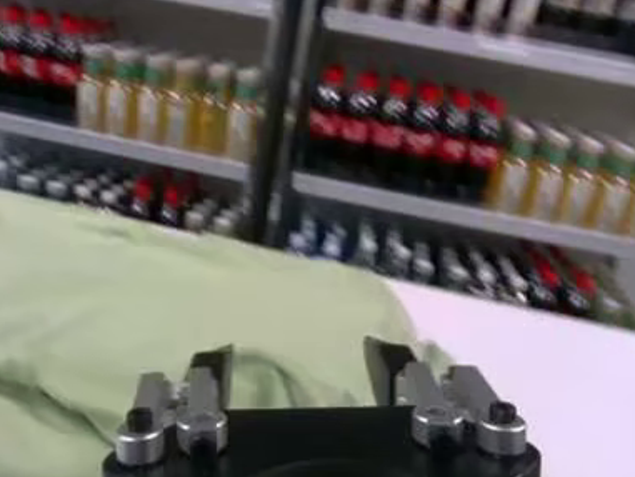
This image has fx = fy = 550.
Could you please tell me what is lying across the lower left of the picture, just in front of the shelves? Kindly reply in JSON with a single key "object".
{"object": "light green cloth"}

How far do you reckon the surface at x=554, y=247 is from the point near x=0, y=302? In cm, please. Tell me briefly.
Best guess: 134.5 cm.

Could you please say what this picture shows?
It shows a gripper above a pale green cloth on a white surface, with shelves of bottled drinks in the background.

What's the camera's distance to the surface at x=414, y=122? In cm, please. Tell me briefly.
Its depth is about 122.3 cm.

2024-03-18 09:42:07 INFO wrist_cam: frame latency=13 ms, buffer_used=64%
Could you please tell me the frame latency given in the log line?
13 ms

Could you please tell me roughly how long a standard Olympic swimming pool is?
50 metres

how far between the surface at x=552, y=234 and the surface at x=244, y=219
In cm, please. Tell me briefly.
66.6 cm

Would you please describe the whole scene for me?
A two-fingered gripper points over a white surface partly covered by a rumpled light green cloth. Behind it are grey shelves lined with rows of bottles, some dark with red caps and labels and others filled with a golden liquid. The view is tilted and somewhat blurry.

